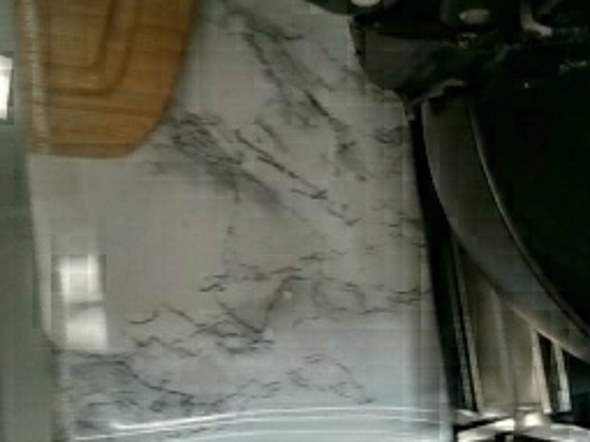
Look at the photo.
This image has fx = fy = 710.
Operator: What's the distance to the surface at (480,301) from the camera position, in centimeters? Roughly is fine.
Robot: 24 cm.
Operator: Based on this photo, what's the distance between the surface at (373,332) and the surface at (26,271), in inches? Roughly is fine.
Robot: 6 in.
